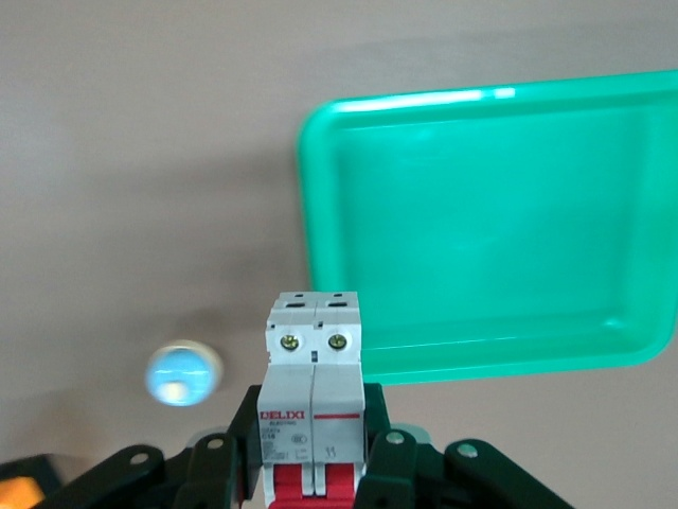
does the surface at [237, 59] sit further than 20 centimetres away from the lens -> Yes
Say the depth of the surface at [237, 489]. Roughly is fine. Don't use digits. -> Eleven centimetres
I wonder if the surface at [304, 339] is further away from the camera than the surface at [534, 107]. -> No
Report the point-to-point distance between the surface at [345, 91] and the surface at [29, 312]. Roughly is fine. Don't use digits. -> Thirty-seven centimetres
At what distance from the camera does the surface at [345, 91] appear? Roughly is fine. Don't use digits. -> Thirty-four centimetres
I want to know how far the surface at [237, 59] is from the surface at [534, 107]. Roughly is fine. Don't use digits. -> Twenty-five centimetres
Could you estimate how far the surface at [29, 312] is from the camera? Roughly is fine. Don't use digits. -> Forty centimetres
